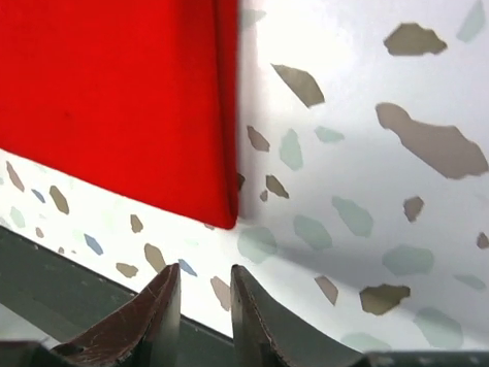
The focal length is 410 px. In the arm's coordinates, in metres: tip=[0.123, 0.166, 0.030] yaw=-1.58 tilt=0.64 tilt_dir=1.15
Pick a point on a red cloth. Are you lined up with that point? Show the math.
Red cloth: at (95, 73)
Going straight down, the gripper lands at: (239, 236)
Gap right in the picture ≈ -0.062 m
Gap up in the picture ≈ 0.057 m
Picture right, in the arm's axes = (cos(yaw), sin(yaw)) = (cos(-1.58), sin(-1.58)) = (-0.009, -1.000)
Picture up, in the arm's axes = (-sin(yaw), cos(yaw)) = (1.000, -0.009)
Move = gap right · picture right + gap up · picture up = -0.062 · (-0.009, -1.000) + 0.057 · (1.000, -0.009) = (0.058, 0.061) m
Goal = tip + move = (0.123, 0.166) + (0.058, 0.061) = (0.181, 0.227) m
Length of the move = √(0.058² + 0.061²) = 0.084 m
Lined up (within 0.02 m)? 0.084 ≥ 0.02, so no
